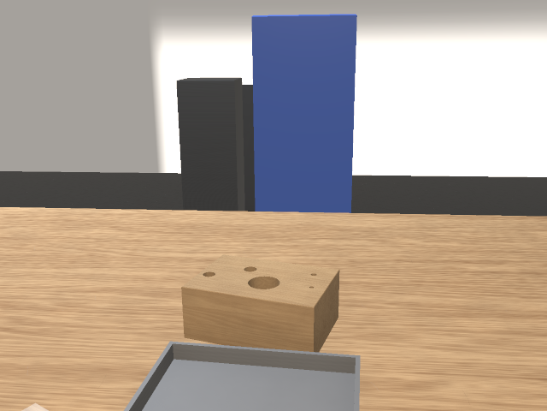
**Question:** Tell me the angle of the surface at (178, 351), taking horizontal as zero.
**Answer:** Roughly 90 deg.

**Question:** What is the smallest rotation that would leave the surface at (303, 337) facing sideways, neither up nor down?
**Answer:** Roughly 0 deg.

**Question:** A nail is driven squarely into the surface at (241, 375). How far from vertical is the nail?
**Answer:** Roughly 0 deg.

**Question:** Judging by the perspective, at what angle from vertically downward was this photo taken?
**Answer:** Roughly 74 deg.

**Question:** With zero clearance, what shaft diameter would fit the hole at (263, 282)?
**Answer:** Roughly 0.032 m.

